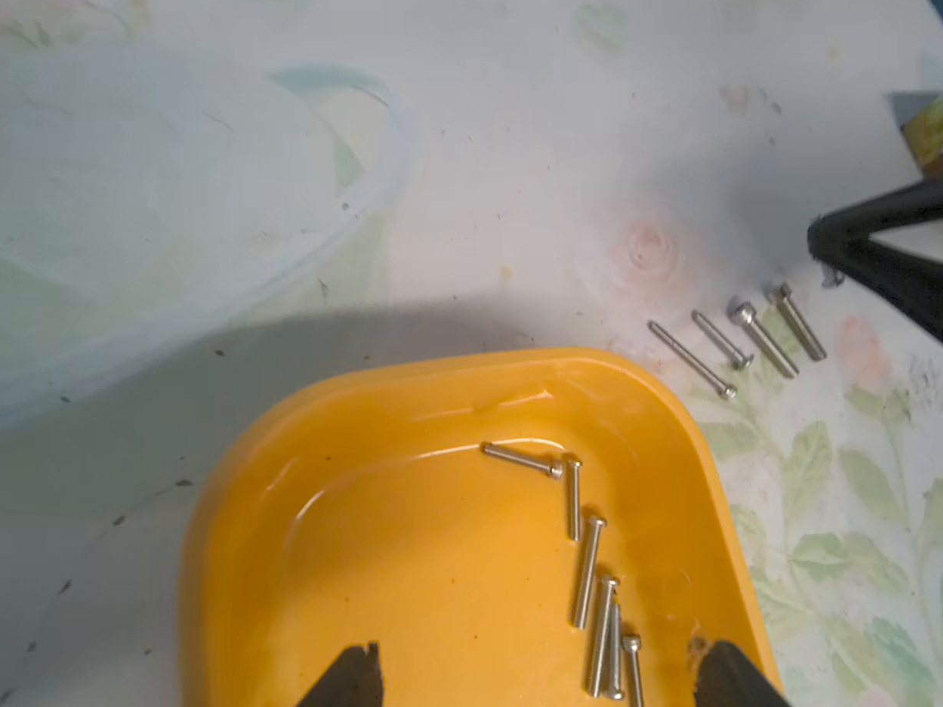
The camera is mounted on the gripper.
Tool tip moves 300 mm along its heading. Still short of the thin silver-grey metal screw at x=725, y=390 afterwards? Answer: No.
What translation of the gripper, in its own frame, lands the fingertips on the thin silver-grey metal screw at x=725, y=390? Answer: 101 mm right, 52 mm down and 177 mm forward.
